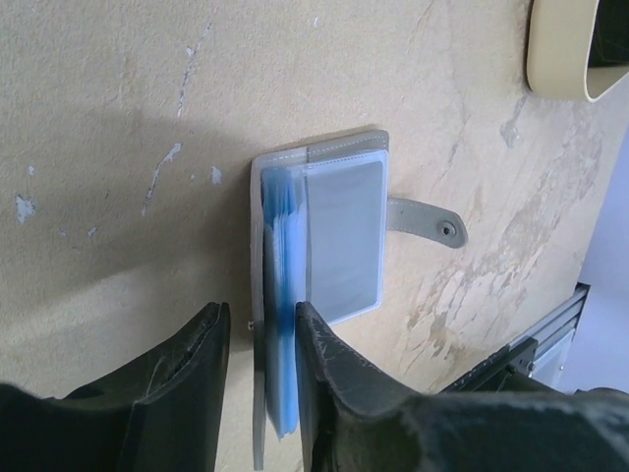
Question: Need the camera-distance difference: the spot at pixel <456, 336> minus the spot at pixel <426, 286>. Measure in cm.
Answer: about 7.2 centimetres

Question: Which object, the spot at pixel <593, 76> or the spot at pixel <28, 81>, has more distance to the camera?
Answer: the spot at pixel <593, 76>

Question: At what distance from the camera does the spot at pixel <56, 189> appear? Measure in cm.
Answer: about 13.2 centimetres

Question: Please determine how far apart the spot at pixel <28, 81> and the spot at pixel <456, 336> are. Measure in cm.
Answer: about 38.2 centimetres

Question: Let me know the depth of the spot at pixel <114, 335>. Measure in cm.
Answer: about 16.1 centimetres

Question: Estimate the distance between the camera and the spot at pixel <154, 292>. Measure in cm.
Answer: about 16.8 centimetres

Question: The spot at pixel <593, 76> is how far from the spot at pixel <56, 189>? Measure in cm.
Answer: about 41.9 centimetres

